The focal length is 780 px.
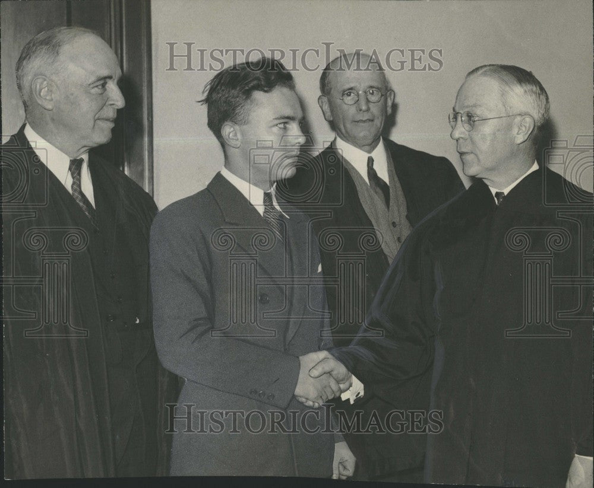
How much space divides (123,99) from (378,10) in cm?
139

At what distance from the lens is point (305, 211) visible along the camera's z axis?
13.0 ft

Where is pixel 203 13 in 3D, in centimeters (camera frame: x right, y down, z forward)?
(-49, -120, 404)

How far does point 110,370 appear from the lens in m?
3.96

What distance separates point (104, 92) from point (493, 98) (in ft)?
6.47

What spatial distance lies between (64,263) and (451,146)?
207 centimetres

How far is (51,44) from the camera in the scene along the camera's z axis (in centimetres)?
398

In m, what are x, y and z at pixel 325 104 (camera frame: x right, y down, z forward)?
(0.15, -0.72, 3.99)

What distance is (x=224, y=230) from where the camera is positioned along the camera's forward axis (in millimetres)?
3906

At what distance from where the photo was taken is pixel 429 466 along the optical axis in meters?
3.96

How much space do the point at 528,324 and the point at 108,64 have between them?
2.50 metres

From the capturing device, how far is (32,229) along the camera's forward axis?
401 cm

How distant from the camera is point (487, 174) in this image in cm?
392

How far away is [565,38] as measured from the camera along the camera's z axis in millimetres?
3963

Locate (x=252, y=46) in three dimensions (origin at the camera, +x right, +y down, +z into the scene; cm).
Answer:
(-23, -102, 400)

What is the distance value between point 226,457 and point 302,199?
137cm

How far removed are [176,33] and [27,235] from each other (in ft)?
4.27

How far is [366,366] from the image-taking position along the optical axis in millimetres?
3941
